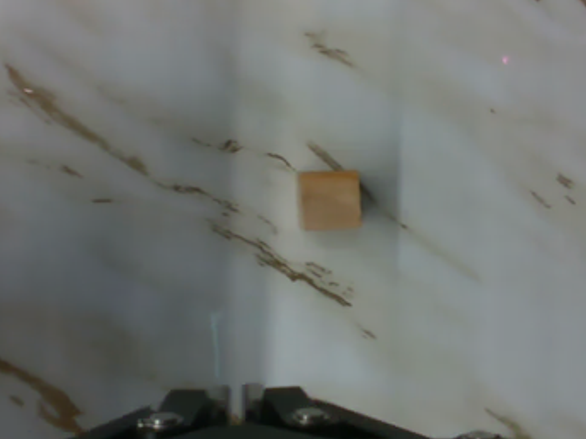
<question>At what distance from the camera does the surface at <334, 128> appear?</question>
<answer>About 16.8 inches from the camera.</answer>
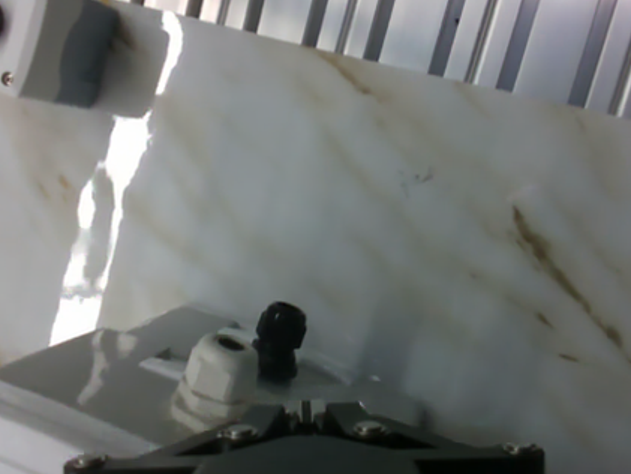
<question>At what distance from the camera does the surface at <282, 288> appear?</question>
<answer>About 17.0 inches from the camera.</answer>
